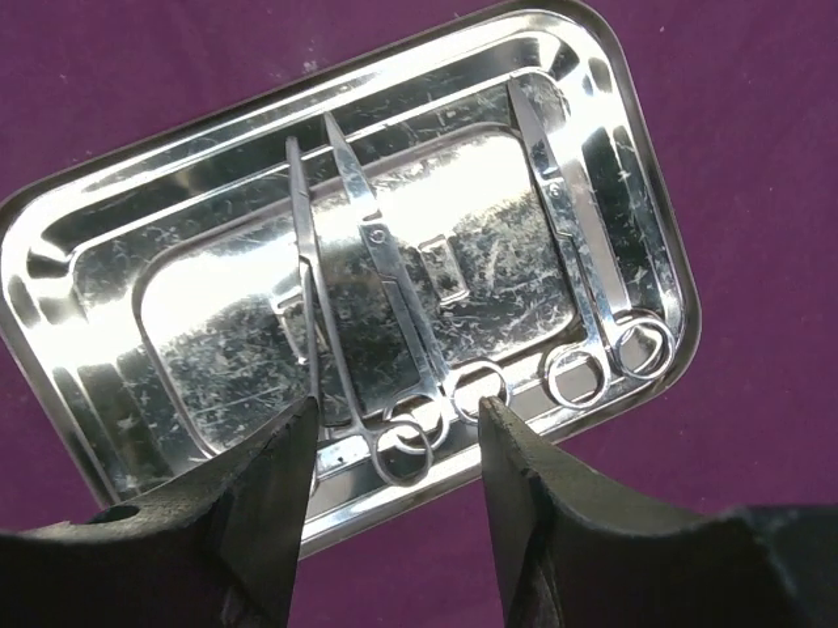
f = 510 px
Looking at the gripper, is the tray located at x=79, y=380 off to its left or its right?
Left
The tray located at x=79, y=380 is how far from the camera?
About 18.8 cm
